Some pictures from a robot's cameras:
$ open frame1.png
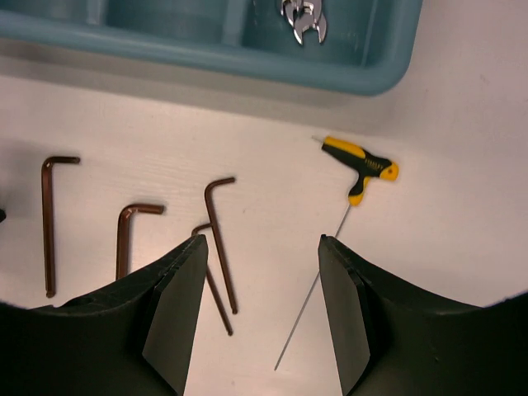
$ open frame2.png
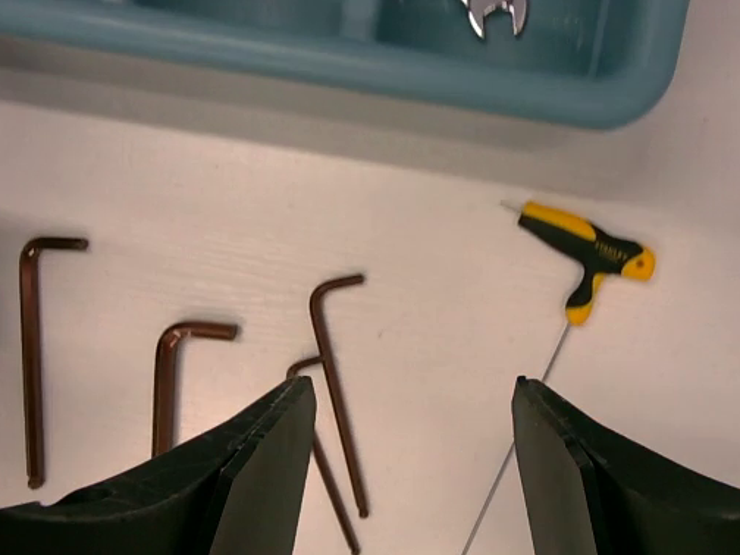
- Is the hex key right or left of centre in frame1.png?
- Left.
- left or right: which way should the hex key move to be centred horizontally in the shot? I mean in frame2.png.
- Right.
